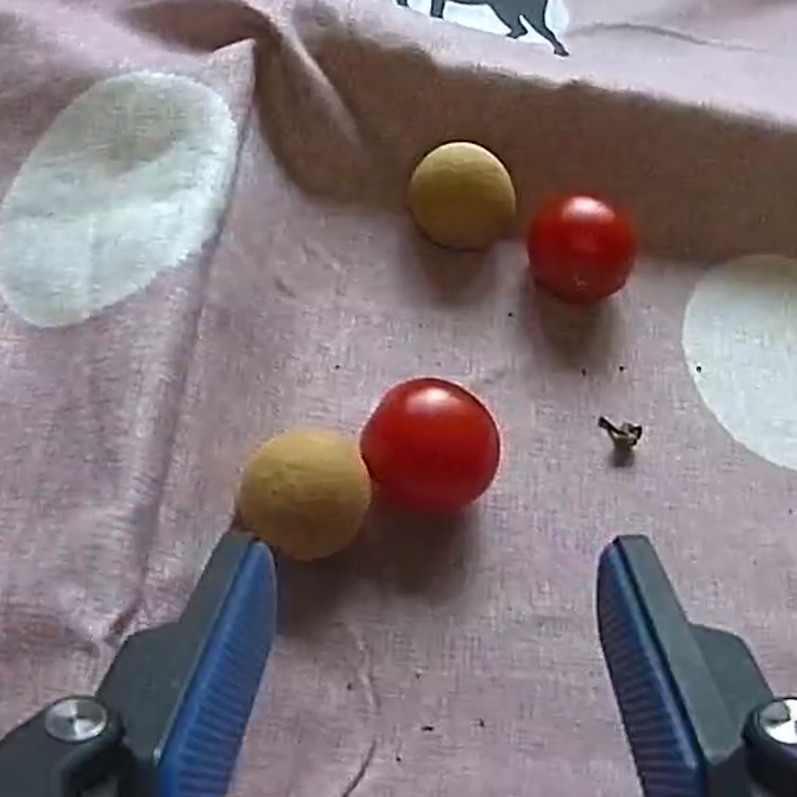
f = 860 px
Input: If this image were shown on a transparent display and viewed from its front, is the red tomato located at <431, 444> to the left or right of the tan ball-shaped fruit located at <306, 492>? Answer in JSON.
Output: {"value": "right"}
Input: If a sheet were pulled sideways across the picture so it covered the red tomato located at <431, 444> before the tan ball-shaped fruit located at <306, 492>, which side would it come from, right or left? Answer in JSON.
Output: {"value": "right"}
